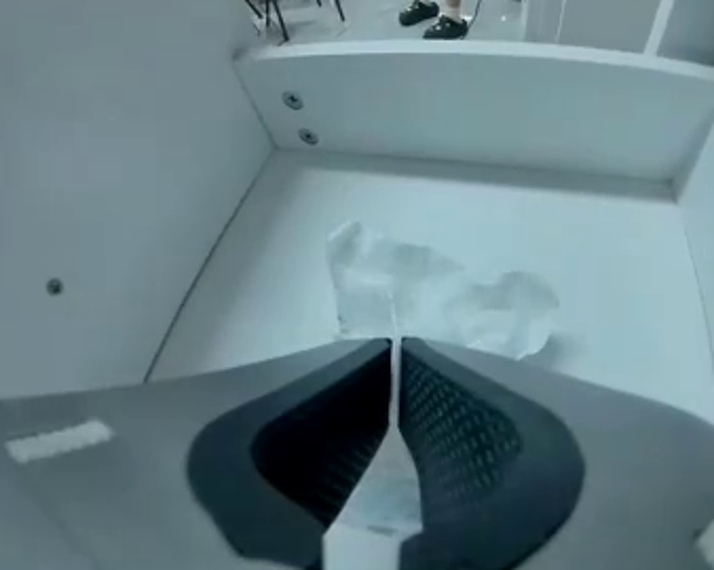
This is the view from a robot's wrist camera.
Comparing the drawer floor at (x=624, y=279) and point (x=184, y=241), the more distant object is point (x=184, y=241).
